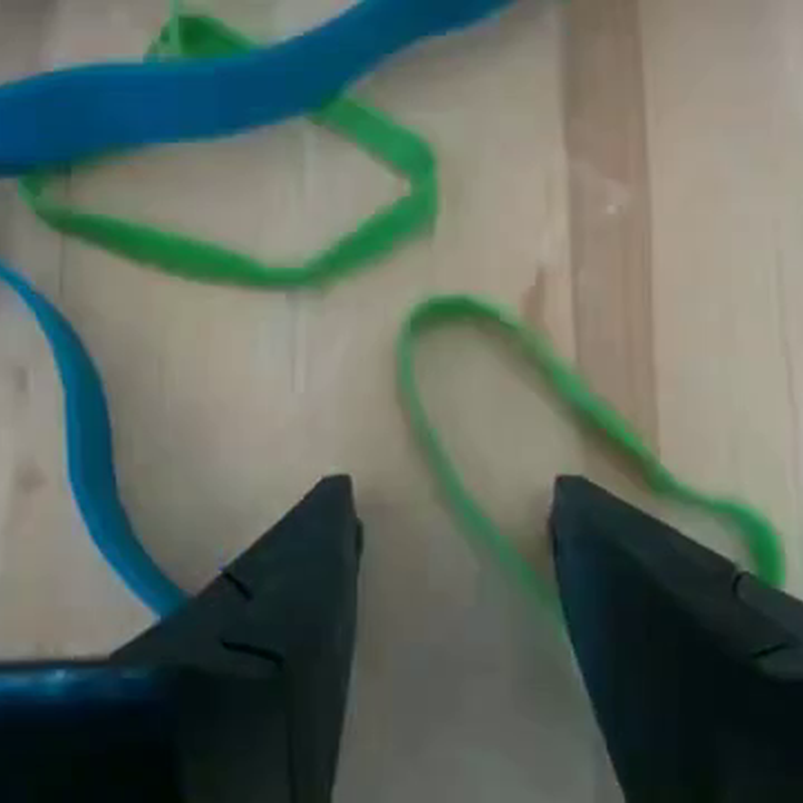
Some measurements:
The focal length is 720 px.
Looking at this frame, how far are the fingertips from the blue strip located at (68, 114) (mm)? No need to be exact.

86

